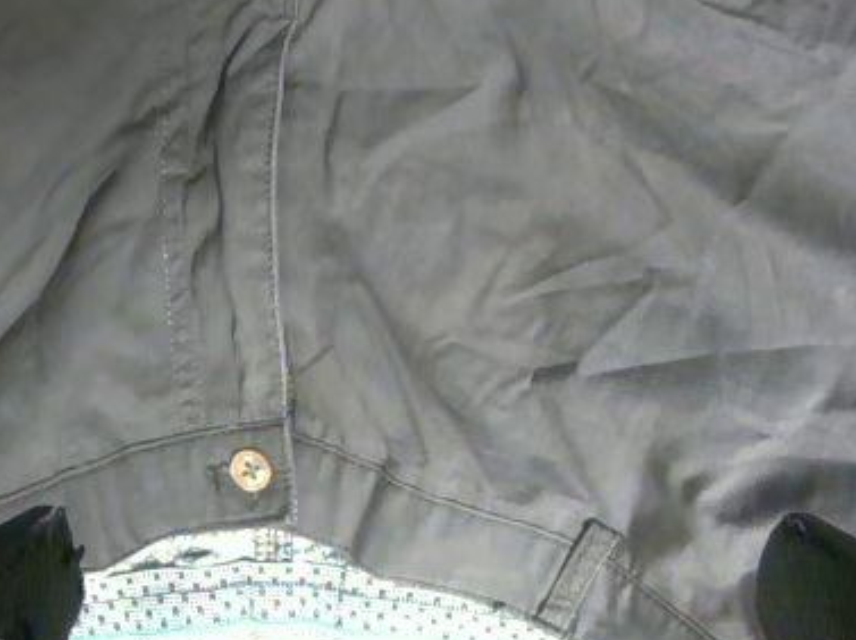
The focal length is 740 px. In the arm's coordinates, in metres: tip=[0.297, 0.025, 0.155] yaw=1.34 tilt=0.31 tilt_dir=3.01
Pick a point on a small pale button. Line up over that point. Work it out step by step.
Small pale button: at (250, 466)
Going straight down, the gripper lands at: (434, 321)
Error right in the image ~ -0.066 m
Error up in the image ~ -0.055 m
Image right, in the arm's axes = (cos(yaw), sin(yaw)) = (cos(1.34), sin(1.34)) = (0.229, 0.973)
Image up, in the arm's axes = (-sin(yaw), cos(yaw)) = (-0.973, 0.229)
Move = error right * image right + error up * image up = -0.066 * (0.229, 0.973) + (-0.055) * (-0.973, 0.229) = (0.038, -0.077) m
Goal = tip + move = (0.297, 0.025) + (0.038, -0.077) = (0.335, -0.052) m
Distance to move = sqrt(0.038**2 + (-0.077)**2) = 0.086 m
Lined up to begin with (within 0.02 m)? 0.086 >= 0.02, so no
